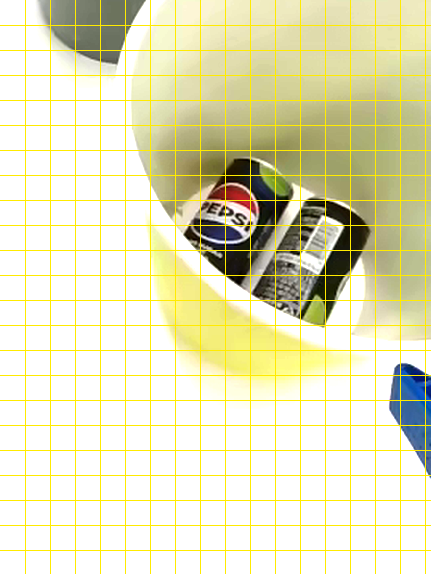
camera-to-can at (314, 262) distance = 0.404 m
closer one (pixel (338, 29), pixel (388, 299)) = pixel (338, 29)
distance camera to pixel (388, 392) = 0.461 m
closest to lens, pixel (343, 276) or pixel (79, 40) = pixel (343, 276)
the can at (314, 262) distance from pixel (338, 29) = 0.140 m
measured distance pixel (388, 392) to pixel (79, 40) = 0.351 m
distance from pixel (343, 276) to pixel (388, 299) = 0.043 m
